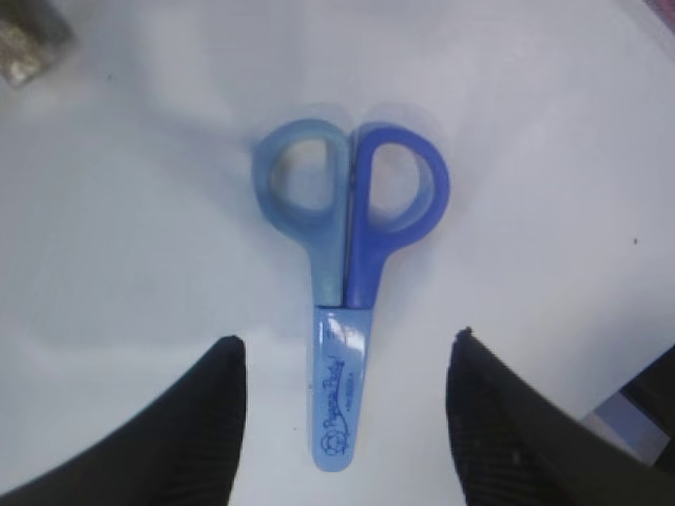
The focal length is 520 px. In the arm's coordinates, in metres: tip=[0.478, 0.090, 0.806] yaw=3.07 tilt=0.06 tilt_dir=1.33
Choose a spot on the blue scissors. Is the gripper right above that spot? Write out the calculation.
Blue scissors: at (348, 245)
Going straight down, the gripper lands at: (348, 299)
Gap right in the image ≈ -0.001 m
Gap up in the image ≈ 0.016 m
Image right, in the arm's axes = (cos(yaw), sin(yaw)) = (cos(3.07), sin(3.07)) = (-0.997, 0.072)
Image up, in the arm's axes = (-sin(yaw), cos(yaw)) = (-0.072, -0.997)
Move = gap right × image right + gap up × image up = -0.001 × (-0.997, 0.072) + 0.016 × (-0.072, -0.997) = (0.000, -0.016) m
Goal = tip + move = (0.478, 0.090) + (0.000, -0.016) = (0.478, 0.074) m
Distance to move = √(0.000² + (-0.016)²) = 0.016 m
Lined up (within 0.02 m)? 0.016 < 0.02, so yes
